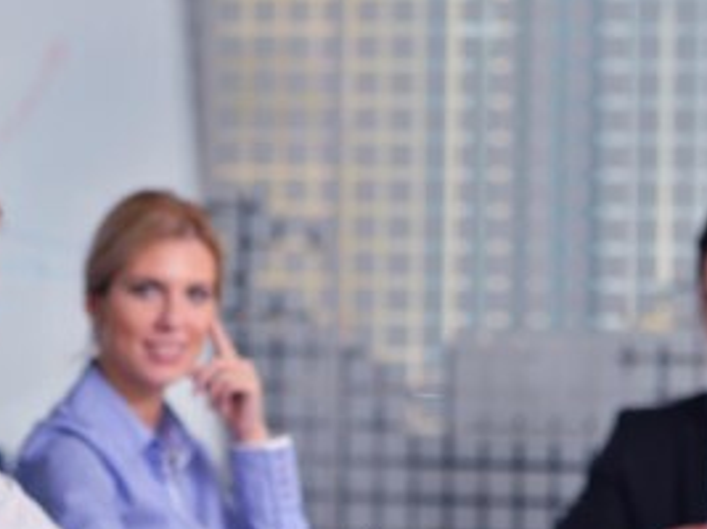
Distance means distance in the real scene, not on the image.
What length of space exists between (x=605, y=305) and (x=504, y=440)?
0.41m

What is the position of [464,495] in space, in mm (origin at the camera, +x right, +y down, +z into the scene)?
(270, 563, 5601)

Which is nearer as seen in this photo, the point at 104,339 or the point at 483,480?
the point at 104,339

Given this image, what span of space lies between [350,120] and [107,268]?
1.80 metres

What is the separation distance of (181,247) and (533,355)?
184cm

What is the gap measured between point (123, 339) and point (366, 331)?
1872 mm

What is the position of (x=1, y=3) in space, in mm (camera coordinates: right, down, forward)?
(-772, -573, 5127)

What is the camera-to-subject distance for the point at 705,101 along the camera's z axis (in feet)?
17.9

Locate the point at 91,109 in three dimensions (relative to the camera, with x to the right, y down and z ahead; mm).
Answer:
(-586, -347, 5217)

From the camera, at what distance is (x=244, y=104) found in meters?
5.64

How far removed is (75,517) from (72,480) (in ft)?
0.26

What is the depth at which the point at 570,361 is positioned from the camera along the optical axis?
5.52 metres

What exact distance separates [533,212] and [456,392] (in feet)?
1.56

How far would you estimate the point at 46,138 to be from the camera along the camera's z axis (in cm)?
514

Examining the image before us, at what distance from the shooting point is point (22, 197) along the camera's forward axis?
16.7 ft

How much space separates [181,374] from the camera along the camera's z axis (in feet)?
12.5

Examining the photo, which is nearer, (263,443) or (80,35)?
(263,443)

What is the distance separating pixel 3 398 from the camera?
16.4 ft

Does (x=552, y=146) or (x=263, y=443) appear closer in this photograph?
(x=263, y=443)

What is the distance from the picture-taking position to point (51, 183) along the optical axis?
5.14m

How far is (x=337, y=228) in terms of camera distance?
18.4ft
